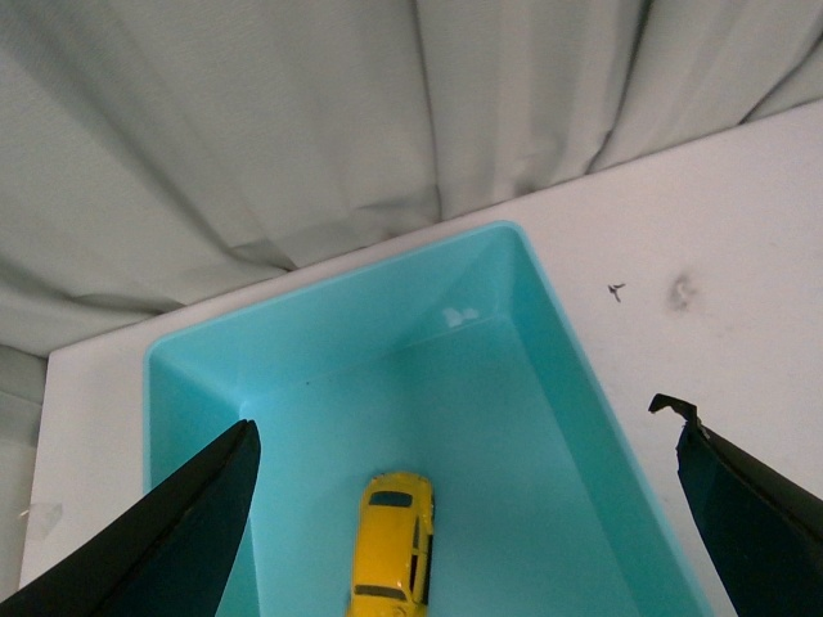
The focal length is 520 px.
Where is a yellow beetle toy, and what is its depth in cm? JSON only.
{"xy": [391, 548], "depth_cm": 28.9}
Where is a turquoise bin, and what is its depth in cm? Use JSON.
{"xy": [566, 348], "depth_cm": 28.3}
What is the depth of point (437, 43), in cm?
26.0
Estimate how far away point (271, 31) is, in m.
0.233
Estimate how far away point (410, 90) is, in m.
0.292
